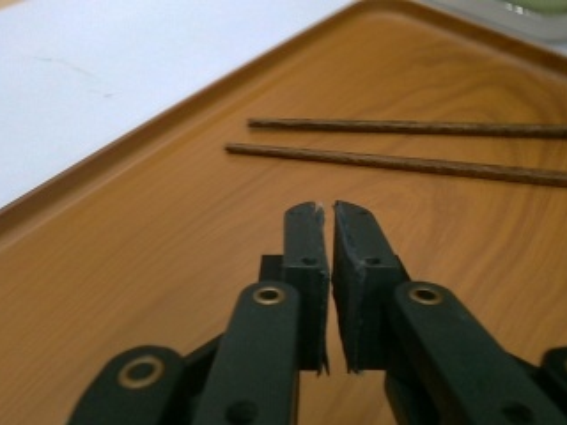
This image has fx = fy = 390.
depth at the chopsticks at x=442, y=165: 19.7cm
depth reading for the surface at x=434, y=124: 21.6cm
camera-to-surface at x=454, y=25 distance: 27.5cm
the surface at x=211, y=149 vs the surface at x=388, y=50 nearer camera: The surface at x=211, y=149
the surface at x=234, y=96 distance to camera: 23.9cm
the surface at x=442, y=124 distance to camera: 21.6cm
